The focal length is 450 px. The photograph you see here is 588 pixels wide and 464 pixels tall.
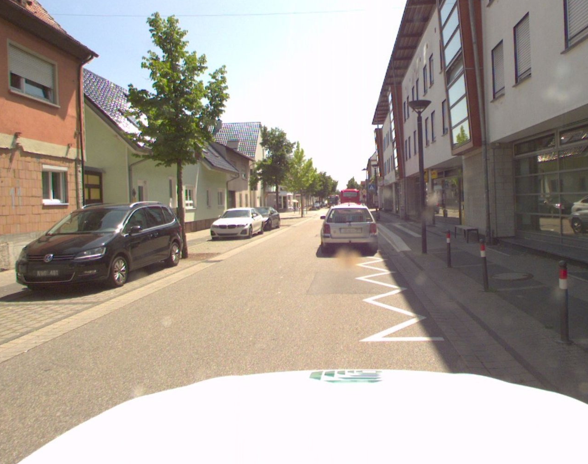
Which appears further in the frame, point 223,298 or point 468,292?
point 223,298

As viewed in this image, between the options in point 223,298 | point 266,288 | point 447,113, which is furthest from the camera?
point 447,113

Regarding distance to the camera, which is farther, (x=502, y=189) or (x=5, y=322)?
(x=502, y=189)

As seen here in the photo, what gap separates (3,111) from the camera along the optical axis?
12.7m

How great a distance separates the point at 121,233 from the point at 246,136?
41.8m

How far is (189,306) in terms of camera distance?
23.8 feet

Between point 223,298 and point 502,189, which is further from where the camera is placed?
point 502,189

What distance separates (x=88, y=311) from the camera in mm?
7405

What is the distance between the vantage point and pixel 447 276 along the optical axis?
8.74 metres

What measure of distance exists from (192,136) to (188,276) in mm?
5963

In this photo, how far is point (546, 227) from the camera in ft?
42.2

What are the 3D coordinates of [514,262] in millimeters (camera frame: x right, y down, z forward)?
(4875, 659, 9445)

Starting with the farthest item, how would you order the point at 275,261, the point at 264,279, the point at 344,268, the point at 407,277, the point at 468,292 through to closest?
1. the point at 275,261
2. the point at 344,268
3. the point at 264,279
4. the point at 407,277
5. the point at 468,292

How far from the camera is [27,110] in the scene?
13.6 m

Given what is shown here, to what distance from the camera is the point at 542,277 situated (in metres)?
7.59

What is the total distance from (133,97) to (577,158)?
43.3ft

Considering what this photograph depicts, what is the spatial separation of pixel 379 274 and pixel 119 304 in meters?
4.88

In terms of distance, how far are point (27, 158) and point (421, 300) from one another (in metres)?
12.1

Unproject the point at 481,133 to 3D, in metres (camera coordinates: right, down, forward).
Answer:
(5.71, -2.92, 12.82)

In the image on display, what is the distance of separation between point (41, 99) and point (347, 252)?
10528mm

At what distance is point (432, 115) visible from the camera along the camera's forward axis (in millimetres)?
21524

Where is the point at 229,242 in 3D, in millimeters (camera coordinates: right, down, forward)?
(-2582, 406, 19466)

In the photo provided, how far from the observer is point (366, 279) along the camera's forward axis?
8929 mm
